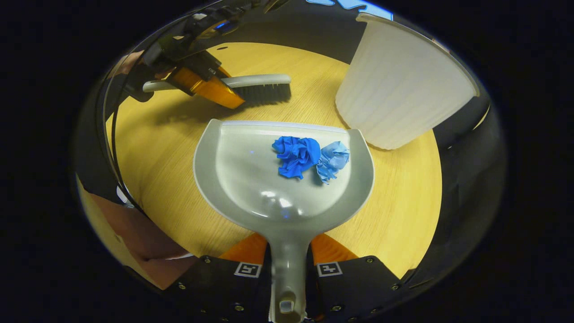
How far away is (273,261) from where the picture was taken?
0.086m

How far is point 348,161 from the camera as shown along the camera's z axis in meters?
0.176

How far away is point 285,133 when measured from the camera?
192 millimetres

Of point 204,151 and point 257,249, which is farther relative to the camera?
point 204,151

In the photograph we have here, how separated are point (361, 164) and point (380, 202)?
0.086m

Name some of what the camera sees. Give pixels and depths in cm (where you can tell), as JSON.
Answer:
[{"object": "broom", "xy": [251, 87]}, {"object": "grey dustpan", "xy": [278, 188], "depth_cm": 16.7}, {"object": "white ribbed garbage bin", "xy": [403, 85]}]

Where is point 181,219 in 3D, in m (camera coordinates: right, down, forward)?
(-0.150, 0.088, 0.149)

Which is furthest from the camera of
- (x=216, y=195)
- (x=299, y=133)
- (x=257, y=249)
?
(x=299, y=133)

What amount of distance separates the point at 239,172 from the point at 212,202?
5.8 cm

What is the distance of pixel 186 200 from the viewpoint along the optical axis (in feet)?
0.529

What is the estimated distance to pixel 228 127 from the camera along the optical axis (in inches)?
7.29

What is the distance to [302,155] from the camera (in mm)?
164

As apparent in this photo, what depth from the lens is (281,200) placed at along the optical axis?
16.1 centimetres

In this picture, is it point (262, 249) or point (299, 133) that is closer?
point (262, 249)

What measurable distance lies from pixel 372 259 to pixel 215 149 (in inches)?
8.24

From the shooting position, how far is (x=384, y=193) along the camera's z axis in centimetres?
19.1

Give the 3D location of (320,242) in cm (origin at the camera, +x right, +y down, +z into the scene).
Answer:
(2.8, 7.5, 10.4)

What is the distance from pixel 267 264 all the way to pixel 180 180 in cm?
18.2
